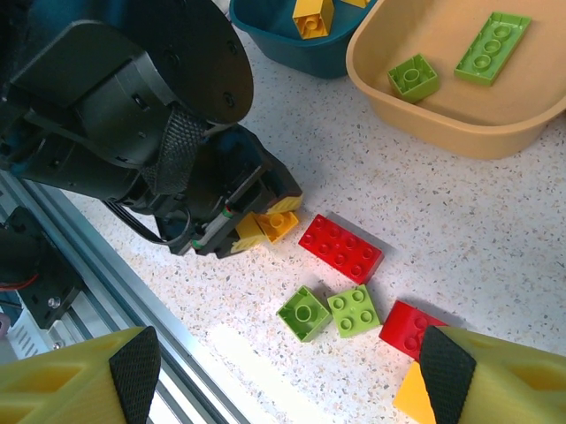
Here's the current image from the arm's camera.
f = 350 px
If you push the lime green lego located at (482, 64) toward the centre of the photo, on which side of it are you, right or left? Right.
If the photo were rotated a quarter turn clockwise, would the lime green lego located at (482, 64) end up nearer the bottom or top? Bottom.
If the orange-yellow container located at (501, 114) must leave the photo by the nearest side, which way does it travel, left or right? Right.
